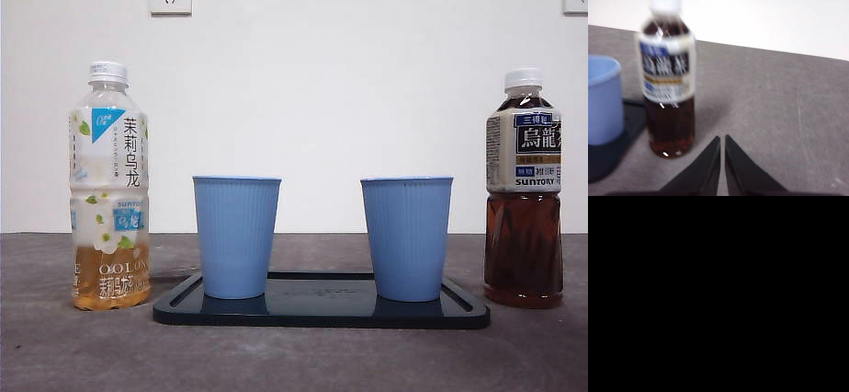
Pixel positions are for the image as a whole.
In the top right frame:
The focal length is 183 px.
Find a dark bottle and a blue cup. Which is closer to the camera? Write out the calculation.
Dark bottle: at (668, 81), depth ≈ 19.2 cm
Blue cup: at (602, 100), depth ≈ 22.2 cm
Depths: 19.2 < 22.2
Closer to the camera: dark bottle
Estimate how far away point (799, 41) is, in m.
0.66
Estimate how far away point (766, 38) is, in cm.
66.9
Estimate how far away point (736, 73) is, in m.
0.51
